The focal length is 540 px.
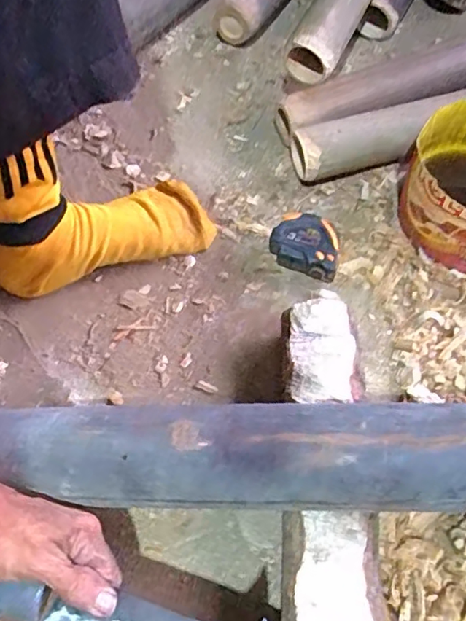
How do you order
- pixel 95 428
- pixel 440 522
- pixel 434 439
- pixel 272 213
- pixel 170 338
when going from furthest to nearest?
pixel 272 213, pixel 170 338, pixel 440 522, pixel 95 428, pixel 434 439

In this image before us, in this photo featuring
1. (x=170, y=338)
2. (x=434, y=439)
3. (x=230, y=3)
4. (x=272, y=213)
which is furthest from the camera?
(x=230, y=3)

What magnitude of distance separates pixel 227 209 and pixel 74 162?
0.628 ft

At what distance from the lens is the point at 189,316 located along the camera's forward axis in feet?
1.763

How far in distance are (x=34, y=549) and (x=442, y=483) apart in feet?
0.841

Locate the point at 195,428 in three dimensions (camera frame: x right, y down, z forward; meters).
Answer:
(-0.025, 0.080, 0.375)

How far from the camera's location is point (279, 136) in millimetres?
631

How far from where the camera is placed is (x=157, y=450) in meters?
0.373

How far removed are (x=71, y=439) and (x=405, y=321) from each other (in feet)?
1.028

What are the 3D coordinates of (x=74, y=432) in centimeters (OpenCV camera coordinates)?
(-11.0, 8.5, 39.0)

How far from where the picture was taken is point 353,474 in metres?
0.347

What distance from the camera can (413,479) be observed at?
34.1 centimetres

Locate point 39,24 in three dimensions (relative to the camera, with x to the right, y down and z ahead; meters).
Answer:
(-0.127, -0.188, 0.357)

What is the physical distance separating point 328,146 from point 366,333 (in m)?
0.199

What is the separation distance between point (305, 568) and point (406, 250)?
0.315m

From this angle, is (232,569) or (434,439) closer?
(434,439)

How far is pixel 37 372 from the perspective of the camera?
0.520m

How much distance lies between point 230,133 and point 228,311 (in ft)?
0.791

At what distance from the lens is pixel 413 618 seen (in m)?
0.397

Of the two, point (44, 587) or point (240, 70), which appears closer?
point (44, 587)

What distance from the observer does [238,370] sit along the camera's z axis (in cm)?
50.4

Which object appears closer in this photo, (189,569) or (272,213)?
(189,569)

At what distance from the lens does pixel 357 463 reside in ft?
1.138
